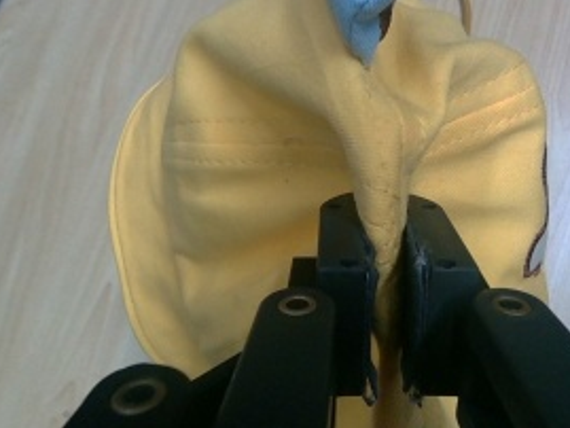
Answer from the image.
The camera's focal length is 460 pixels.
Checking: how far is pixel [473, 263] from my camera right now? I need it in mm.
78 millimetres
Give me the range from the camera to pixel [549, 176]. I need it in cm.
29.0 centimetres
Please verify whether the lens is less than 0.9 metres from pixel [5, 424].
Yes
